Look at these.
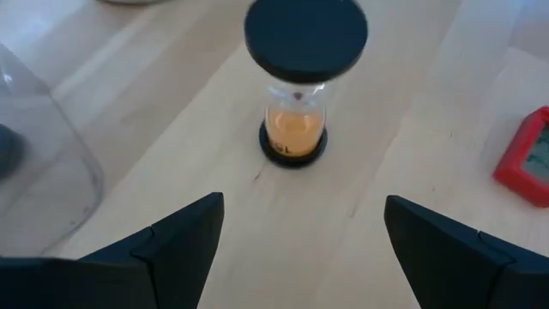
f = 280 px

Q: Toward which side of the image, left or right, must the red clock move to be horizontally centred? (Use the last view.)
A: left
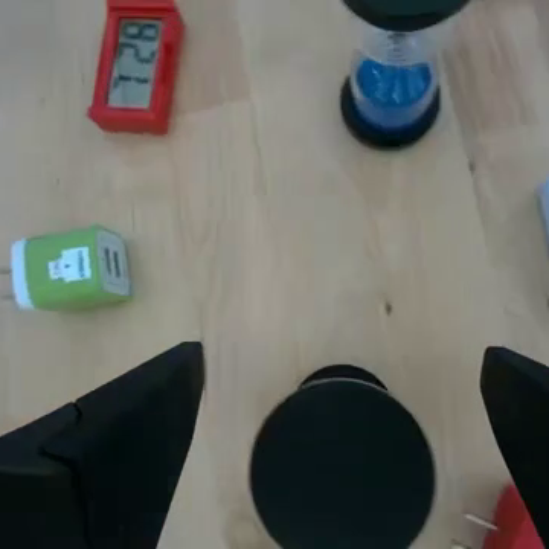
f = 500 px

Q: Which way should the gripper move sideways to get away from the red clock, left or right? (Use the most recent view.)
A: right
